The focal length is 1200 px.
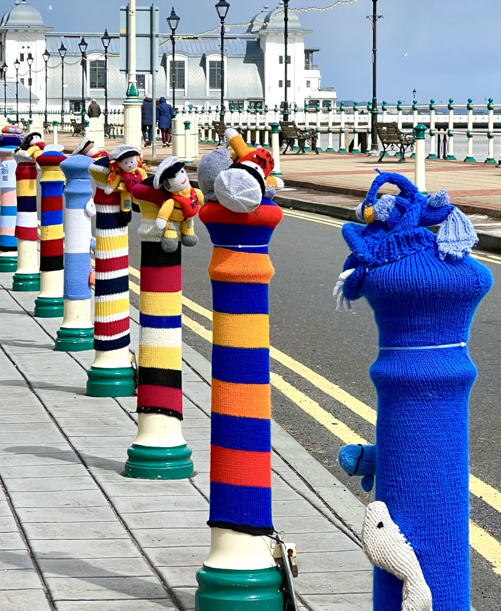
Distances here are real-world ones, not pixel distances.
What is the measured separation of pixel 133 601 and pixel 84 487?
1.37 meters

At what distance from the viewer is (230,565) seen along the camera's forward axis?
3916mm

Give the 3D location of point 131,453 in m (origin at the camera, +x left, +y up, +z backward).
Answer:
(0.55, -0.69, -5.57)

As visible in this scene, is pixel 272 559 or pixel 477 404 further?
pixel 477 404

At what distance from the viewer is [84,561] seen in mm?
4453

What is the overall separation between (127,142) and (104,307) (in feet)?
66.7

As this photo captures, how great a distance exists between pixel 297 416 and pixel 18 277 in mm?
5154

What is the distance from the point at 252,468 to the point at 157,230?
1929 mm

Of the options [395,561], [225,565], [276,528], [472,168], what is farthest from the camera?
[472,168]

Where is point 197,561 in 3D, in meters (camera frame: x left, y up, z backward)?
(0.20, -0.94, -4.44)

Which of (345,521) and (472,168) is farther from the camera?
(472,168)

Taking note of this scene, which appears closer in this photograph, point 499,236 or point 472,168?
point 499,236

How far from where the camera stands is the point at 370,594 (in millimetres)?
4137

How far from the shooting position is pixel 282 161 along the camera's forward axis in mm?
33000

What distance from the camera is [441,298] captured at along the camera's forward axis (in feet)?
9.45

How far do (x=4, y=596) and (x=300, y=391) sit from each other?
3.71 meters

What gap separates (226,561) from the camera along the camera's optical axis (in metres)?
3.92

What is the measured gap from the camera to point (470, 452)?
6.18 m

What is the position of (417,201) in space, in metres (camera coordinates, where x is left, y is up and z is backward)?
(-0.42, 0.26, -3.05)

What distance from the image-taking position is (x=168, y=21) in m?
50.8

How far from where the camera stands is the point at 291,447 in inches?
239

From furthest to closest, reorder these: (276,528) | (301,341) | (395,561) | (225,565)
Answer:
(301,341) → (276,528) → (225,565) → (395,561)

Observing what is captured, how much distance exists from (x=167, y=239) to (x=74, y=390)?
2.10 m
